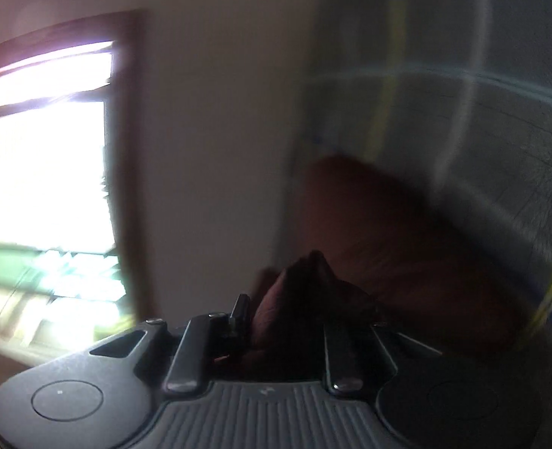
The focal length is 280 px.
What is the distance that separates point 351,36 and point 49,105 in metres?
0.725

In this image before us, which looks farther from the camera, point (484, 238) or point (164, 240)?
point (164, 240)

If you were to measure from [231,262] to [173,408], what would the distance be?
2.232ft

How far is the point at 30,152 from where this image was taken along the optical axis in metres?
0.564

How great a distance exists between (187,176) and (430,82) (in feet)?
1.705

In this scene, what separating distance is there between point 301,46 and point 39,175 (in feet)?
2.557

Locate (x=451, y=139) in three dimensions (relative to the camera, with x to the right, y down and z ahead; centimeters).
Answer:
(13.1, -6.5, 17.5)

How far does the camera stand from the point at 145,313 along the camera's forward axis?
0.756m

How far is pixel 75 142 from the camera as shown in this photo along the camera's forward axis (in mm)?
582

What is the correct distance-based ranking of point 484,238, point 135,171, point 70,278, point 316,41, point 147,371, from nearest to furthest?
point 147,371
point 484,238
point 316,41
point 135,171
point 70,278

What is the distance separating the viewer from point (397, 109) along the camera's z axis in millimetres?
241

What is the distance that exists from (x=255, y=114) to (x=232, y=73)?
3.93 inches

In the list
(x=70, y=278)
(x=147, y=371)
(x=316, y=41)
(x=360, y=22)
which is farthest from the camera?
(x=70, y=278)

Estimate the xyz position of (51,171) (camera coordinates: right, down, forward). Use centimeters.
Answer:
(-63.4, -16.0, 60.5)

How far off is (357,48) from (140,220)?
578 mm

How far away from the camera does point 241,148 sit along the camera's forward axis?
0.584 metres

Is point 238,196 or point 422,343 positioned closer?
point 422,343

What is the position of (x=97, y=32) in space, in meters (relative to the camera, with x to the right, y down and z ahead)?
(-0.372, -0.415, 0.403)

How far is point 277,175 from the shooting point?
0.622 metres

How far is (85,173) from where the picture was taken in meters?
0.625

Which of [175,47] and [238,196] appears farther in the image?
[238,196]

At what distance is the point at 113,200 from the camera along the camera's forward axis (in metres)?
0.604

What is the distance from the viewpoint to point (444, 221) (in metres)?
0.185
